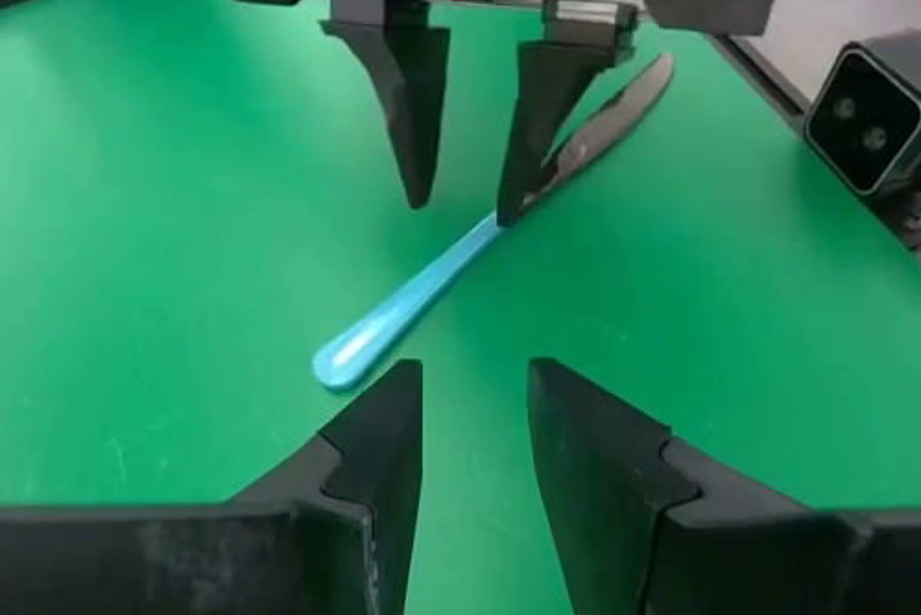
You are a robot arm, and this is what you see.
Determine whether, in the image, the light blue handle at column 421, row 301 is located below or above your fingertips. above
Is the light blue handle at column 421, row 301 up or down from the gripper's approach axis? down
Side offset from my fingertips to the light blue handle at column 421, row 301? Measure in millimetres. left by 13 millimetres
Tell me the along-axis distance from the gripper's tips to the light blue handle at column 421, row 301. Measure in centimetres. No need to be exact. ~13 centimetres
